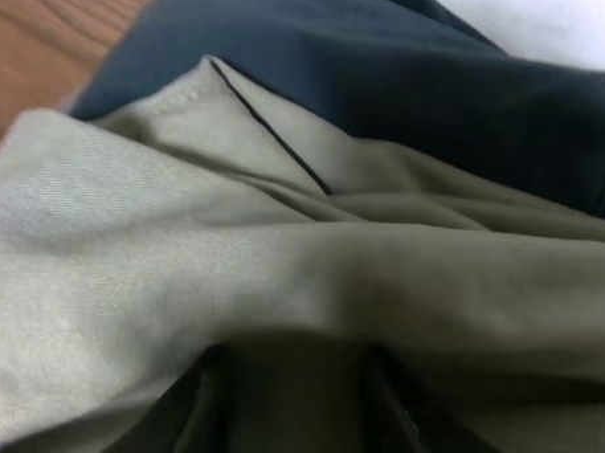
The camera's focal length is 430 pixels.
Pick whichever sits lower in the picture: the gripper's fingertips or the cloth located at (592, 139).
the gripper's fingertips
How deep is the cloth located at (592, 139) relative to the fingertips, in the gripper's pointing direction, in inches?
~1.6 inches
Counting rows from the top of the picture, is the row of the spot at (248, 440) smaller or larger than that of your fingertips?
larger
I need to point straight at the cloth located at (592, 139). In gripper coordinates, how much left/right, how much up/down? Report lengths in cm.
8.0 centimetres right / 4.0 centimetres up
